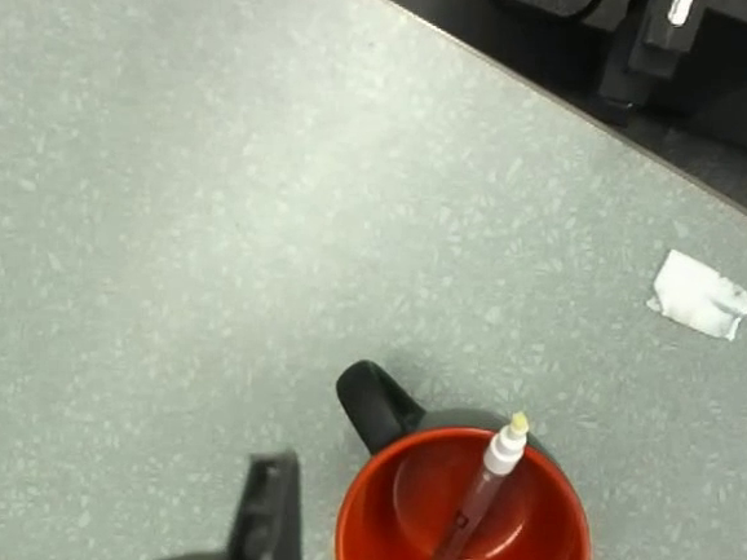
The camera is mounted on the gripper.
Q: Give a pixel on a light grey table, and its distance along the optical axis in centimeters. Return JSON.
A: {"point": [49, 229], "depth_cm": 42.9}
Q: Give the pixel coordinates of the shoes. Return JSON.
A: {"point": null}
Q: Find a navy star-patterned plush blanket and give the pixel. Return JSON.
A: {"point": null}
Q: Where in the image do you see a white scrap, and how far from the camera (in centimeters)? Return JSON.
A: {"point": [702, 295], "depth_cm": 38.9}
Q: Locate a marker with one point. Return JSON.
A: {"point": [487, 484]}
